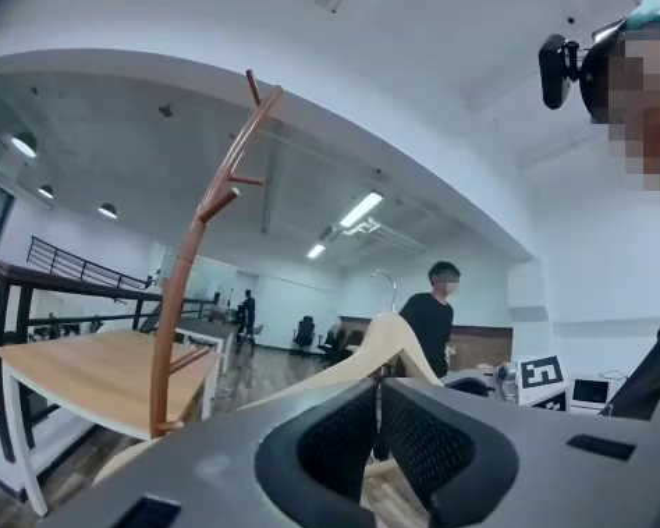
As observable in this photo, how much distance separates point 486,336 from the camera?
2056mm

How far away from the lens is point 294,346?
5.508 m

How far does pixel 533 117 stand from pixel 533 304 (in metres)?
1.880

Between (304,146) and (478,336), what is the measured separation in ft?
10.804

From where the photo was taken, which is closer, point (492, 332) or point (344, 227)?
point (492, 332)

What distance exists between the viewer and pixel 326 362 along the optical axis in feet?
16.427

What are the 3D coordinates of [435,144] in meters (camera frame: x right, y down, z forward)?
(0.664, -0.817, 1.189)

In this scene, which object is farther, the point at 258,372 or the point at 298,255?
the point at 298,255

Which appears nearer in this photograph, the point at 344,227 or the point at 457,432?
the point at 457,432

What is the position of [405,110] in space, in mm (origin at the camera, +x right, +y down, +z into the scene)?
(449, -1016, 1155)

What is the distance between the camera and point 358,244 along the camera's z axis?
492.5 cm

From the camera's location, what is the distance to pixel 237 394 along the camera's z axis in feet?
7.951

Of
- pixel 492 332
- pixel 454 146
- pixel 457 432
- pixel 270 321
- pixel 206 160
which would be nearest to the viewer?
pixel 457 432

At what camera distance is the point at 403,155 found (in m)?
1.075

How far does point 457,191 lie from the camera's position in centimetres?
117.8

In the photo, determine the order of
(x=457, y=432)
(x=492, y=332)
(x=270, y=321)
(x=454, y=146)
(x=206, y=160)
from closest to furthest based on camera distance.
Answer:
(x=457, y=432) < (x=454, y=146) < (x=492, y=332) < (x=206, y=160) < (x=270, y=321)

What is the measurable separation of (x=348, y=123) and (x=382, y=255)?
4024 mm

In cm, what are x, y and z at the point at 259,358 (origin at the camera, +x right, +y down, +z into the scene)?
(-160.7, 205.2, 441.8)

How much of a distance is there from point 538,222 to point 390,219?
7.674ft

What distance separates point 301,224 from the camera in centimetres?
513.4

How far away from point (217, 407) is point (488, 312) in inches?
133.31

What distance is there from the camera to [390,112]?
1101mm

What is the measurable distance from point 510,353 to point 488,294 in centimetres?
79.5
